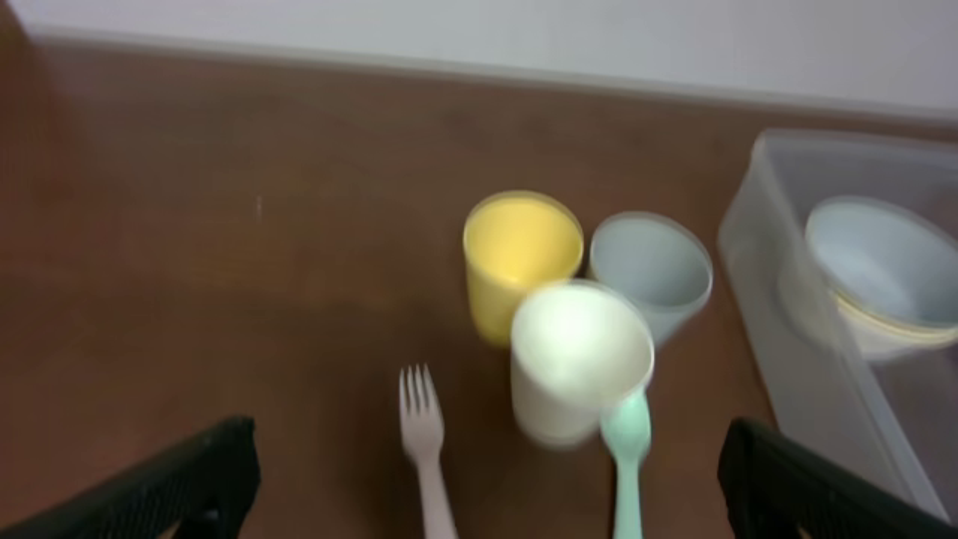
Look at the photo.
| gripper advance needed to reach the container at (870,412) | 10.7cm |
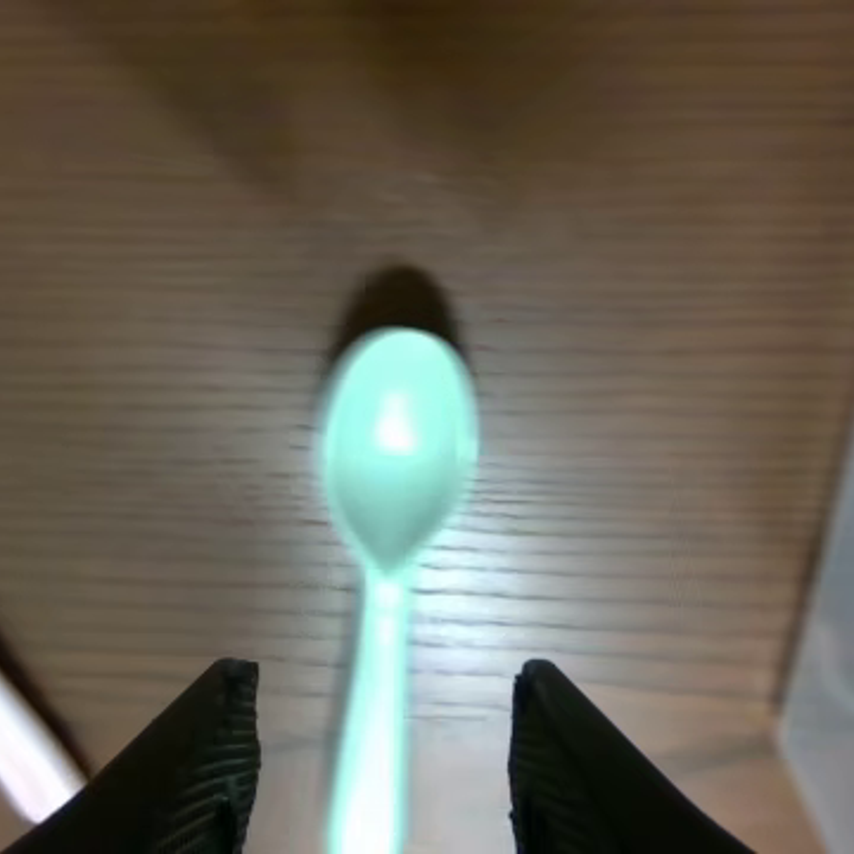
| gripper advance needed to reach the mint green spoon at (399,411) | 7.2cm |
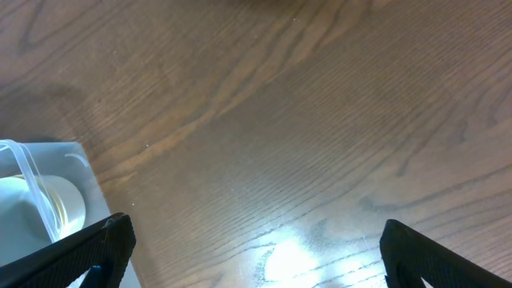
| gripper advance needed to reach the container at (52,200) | 15.3cm |
